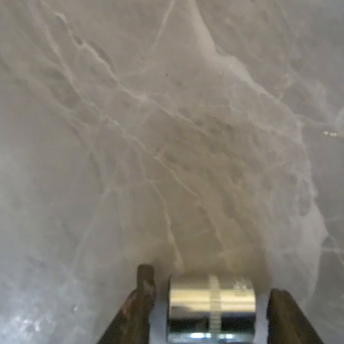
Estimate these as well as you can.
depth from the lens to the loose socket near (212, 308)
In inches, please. 4 inches
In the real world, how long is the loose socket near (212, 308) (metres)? 0.03 metres
